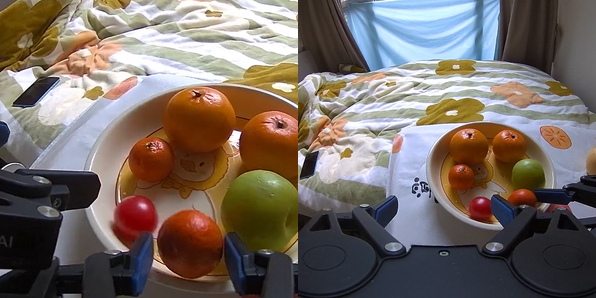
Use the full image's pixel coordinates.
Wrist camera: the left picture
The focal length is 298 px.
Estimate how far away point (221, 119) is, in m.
0.232
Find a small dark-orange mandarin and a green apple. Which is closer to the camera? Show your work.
Small dark-orange mandarin: at (190, 243), depth ≈ 13.2 cm
Green apple: at (262, 209), depth ≈ 17.0 cm
Compare the depths: 13.2 < 17.0
Closer: small dark-orange mandarin
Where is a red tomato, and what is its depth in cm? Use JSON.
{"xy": [136, 215], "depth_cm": 19.3}
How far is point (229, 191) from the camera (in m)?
0.188
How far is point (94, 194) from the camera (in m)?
0.145
